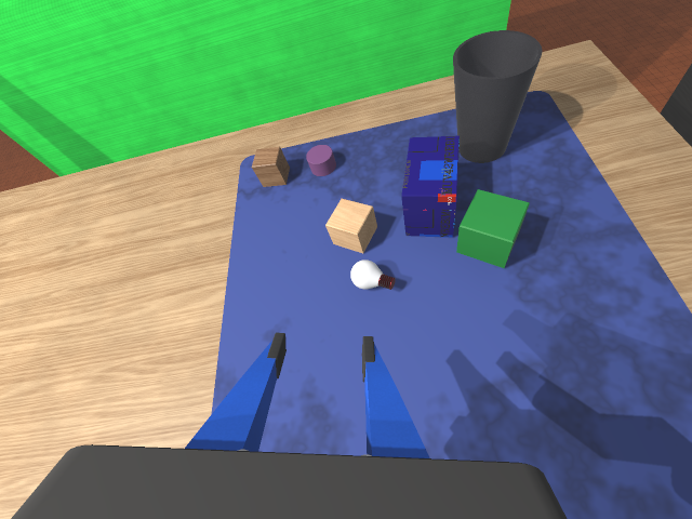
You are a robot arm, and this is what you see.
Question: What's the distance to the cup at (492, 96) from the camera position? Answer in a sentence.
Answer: The estimated depth of the cup at (492, 96) from the camera is 0.306m.

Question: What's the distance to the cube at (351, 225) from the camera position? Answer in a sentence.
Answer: The estimated depth of the cube at (351, 225) from the camera is 0.332m.

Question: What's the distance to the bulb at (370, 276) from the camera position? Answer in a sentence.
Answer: The estimated depth of the bulb at (370, 276) from the camera is 0.314m.

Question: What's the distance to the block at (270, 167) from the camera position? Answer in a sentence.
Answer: The estimated depth of the block at (270, 167) from the camera is 0.404m.

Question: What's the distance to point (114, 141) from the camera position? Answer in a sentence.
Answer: The estimated depth of point (114, 141) from the camera is 0.820m.

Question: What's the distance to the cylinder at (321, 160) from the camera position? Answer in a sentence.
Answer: The estimated depth of the cylinder at (321, 160) from the camera is 0.407m.

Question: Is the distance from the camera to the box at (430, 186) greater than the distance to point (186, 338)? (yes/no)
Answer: No

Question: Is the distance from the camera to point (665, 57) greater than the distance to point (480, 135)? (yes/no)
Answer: Yes

